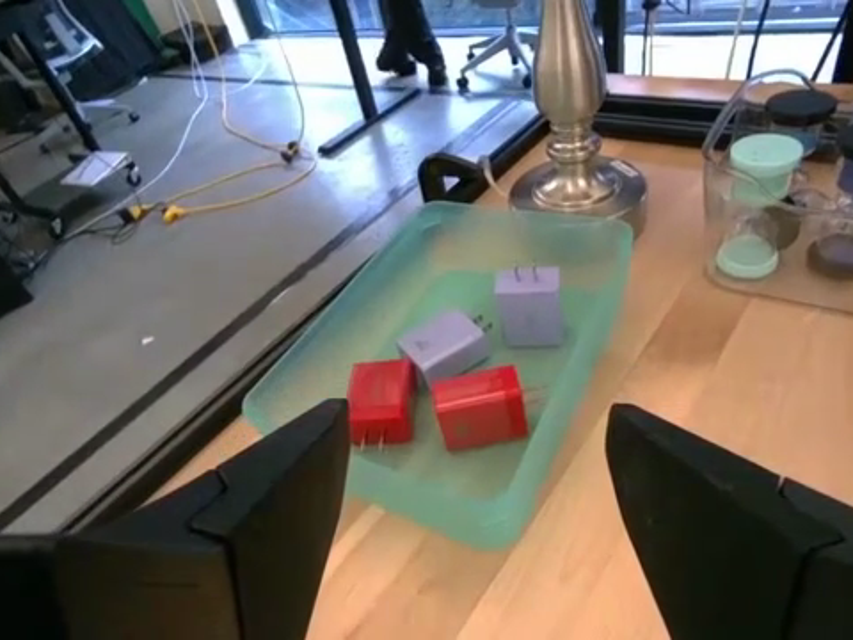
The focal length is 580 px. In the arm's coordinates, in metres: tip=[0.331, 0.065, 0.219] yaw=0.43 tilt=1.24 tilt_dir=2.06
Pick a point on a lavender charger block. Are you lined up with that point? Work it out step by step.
Lavender charger block: pixel (530, 310)
Going straight down, the gripper lands: below the image
Error right in the image ≈ 0.037 m
Error up in the image ≈ 0.257 m
Image right, in the arm's axes = (cos(yaw), sin(yaw)) = (cos(0.43), sin(0.43)) = (0.909, 0.417)
Image up, in the arm's axes = (-sin(yaw), cos(yaw)) = (-0.417, 0.909)
Move = error right * image right + error up * image up = 0.037 * (0.909, 0.417) + 0.257 * (-0.417, 0.909) = (-0.074, 0.249) m
Goal = tip + move = (0.331, 0.065) + (-0.074, 0.249) = (0.257, 0.314) m
Distance to move = sqrt((-0.074)^2 + 0.249^2) = 0.260 m
Lined up (within 0.02 m)? 0.260 >= 0.02, so no
